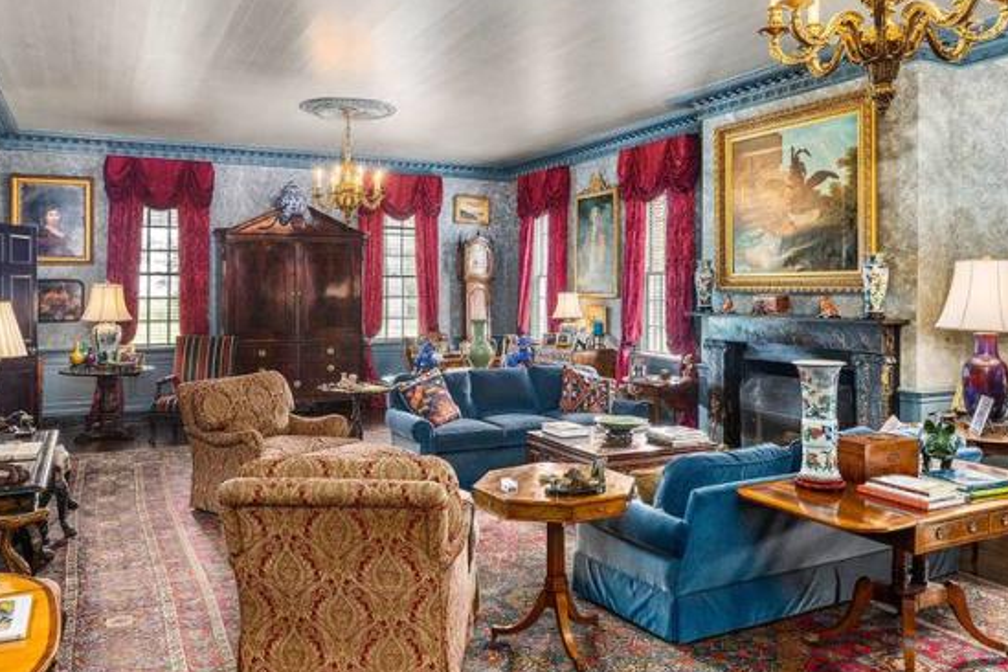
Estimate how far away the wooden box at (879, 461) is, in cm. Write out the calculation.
Edge pixels: (837, 459), (920, 456)
Real size ~ 34.2 cm
Size in pixels = sqrt((920 - 837)**2 + (459 - 456)**2) = 83 px
Focal length ~ 860 px
Depth = focal length * real size / size in pixels = 860 * 34.2 / 83 = 354.4 cm
